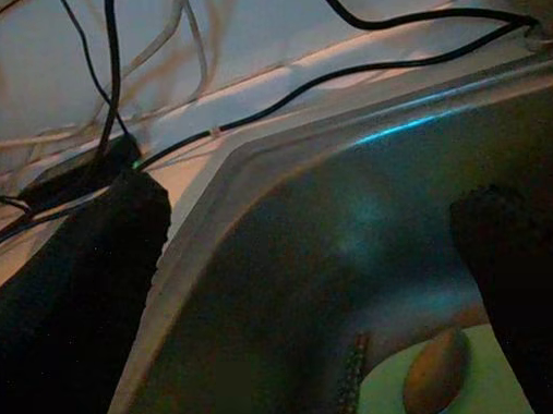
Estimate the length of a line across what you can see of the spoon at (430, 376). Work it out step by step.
True size ~ 3.7 cm
Edge pixels: (409, 366), (460, 392)
Size in pixels = sqrt((460 - 409)**2 + (392 - 366)**2) = 57 px
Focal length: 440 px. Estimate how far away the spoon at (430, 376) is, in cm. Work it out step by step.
Depth = focal length * true size / size in pixels = 440 * 3.7 / 57 = 28.6 cm
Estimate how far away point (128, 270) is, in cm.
7.8
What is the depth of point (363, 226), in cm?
33.1
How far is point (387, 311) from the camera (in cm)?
34.8
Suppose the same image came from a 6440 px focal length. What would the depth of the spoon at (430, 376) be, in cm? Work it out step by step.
Depth = focal length * true size / size in pixels = 6440 * 3.7 / 57 = 418.0 cm
